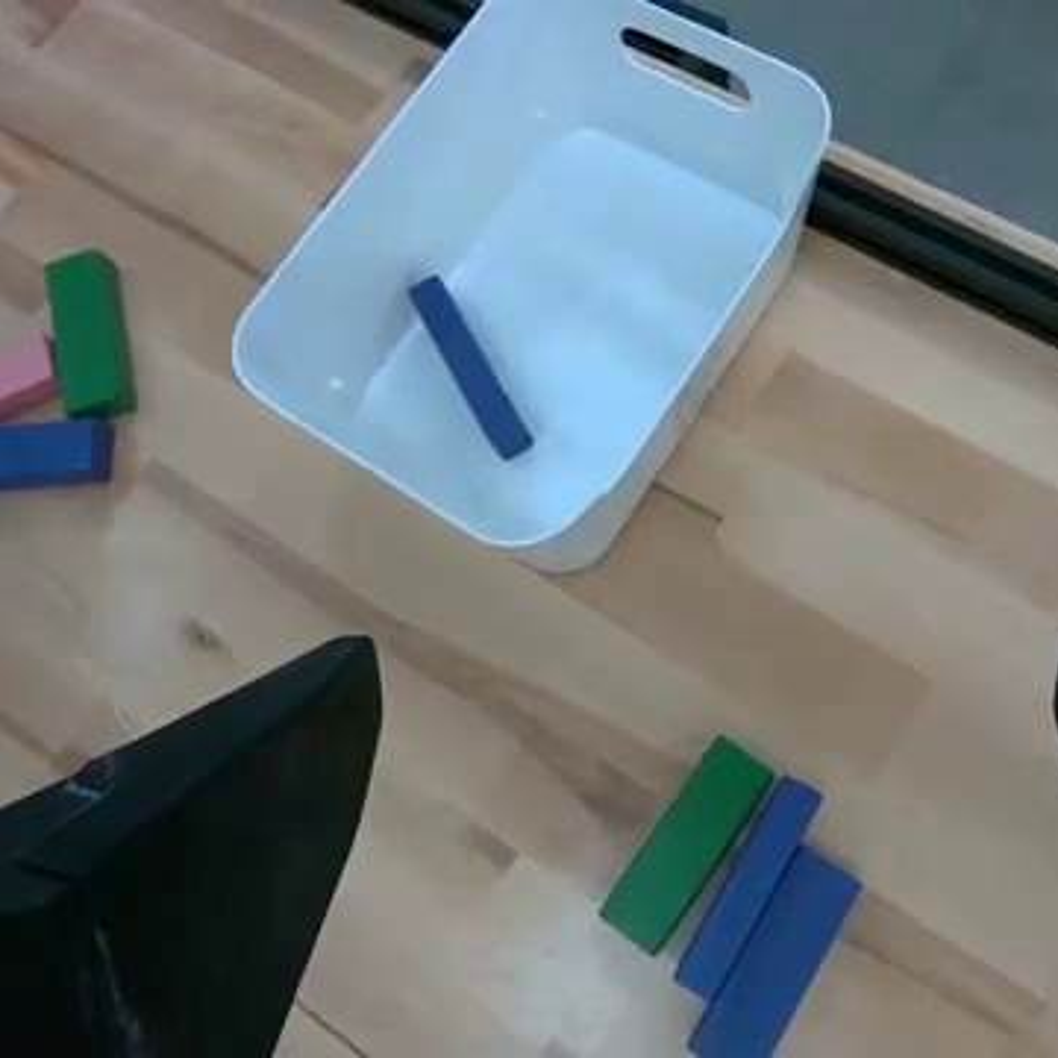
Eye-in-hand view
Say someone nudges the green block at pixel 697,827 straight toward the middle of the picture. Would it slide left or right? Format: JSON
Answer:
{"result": "left"}
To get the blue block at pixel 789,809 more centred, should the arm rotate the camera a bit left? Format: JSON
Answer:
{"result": "no"}
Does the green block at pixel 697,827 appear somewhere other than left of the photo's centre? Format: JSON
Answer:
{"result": "yes"}
